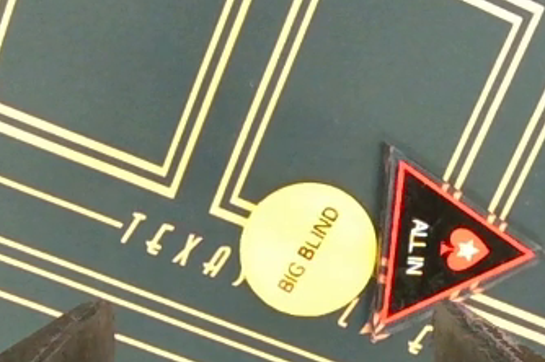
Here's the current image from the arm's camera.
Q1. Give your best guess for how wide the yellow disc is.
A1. 0.048 m

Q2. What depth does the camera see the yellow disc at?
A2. 0.250 m

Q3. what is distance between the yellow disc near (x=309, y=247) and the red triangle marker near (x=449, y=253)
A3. 0.049 m

